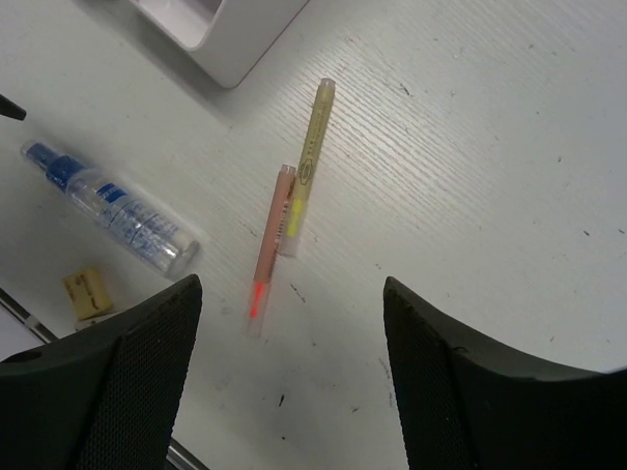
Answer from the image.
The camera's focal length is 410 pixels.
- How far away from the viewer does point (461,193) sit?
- 27.2 centimetres.
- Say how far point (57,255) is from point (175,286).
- 21.4 centimetres.
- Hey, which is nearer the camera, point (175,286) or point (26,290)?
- Point (175,286).
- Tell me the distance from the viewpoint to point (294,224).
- 27.4 centimetres.
